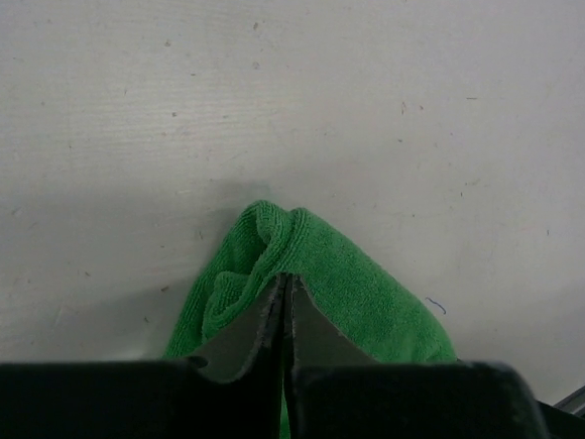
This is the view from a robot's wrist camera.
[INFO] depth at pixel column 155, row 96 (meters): 0.176
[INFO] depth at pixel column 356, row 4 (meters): 0.216
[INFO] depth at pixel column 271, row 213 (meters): 0.165
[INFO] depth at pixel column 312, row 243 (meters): 0.162
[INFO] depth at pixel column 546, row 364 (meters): 0.336
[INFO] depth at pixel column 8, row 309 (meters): 0.160
